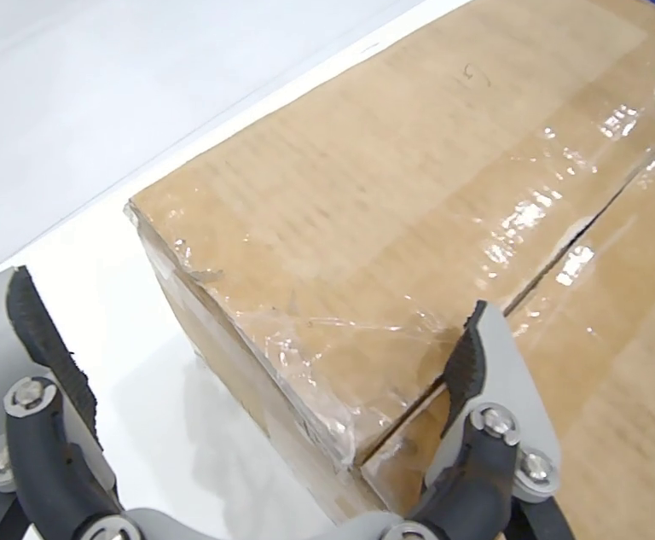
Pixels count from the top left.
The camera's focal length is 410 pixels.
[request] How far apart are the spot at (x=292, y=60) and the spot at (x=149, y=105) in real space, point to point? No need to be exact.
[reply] 2 feet
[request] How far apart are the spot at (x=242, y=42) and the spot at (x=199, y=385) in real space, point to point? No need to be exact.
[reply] 5 feet
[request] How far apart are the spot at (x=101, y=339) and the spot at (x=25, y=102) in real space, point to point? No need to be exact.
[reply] 5 feet
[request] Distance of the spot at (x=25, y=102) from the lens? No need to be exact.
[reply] 4 feet
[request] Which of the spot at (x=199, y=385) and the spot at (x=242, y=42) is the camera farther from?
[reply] the spot at (x=242, y=42)
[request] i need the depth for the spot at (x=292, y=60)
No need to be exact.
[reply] 5 feet
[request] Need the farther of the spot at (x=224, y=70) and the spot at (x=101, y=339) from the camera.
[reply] the spot at (x=224, y=70)
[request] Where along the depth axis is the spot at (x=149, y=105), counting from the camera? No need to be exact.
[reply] 4 feet
